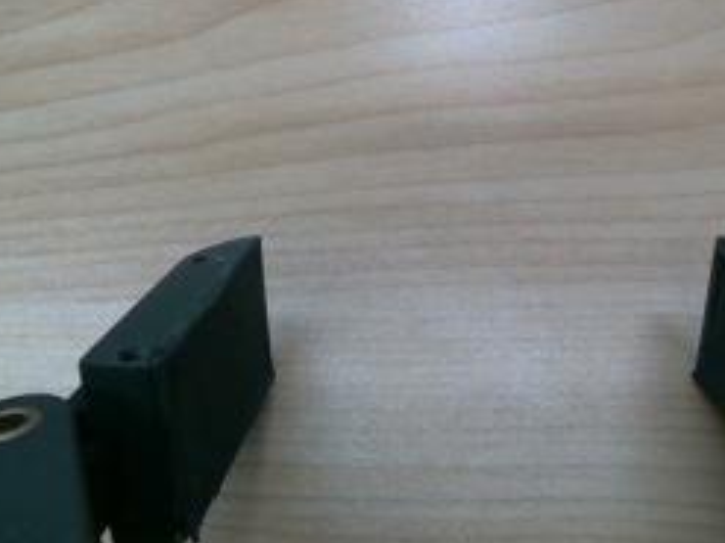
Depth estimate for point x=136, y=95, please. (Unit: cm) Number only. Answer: 13.8
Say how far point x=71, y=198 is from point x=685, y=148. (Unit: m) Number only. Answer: 0.119
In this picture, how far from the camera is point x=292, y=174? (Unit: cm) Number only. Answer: 12.5
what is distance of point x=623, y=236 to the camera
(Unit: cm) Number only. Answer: 11.2
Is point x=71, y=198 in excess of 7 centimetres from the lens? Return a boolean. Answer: True
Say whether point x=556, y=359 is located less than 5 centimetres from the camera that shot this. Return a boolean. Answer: False
